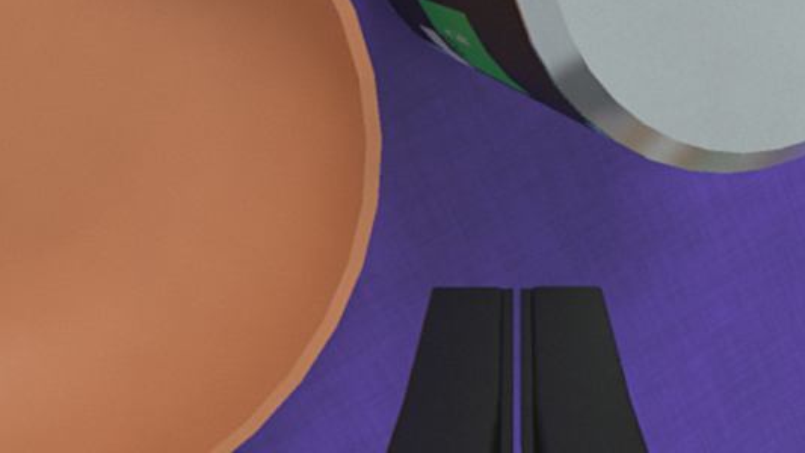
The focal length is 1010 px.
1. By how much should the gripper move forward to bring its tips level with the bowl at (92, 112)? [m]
0.083 metres more.
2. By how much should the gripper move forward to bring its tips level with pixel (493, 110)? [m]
0.112 metres more.
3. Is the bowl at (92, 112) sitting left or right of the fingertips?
From what I can see, left.
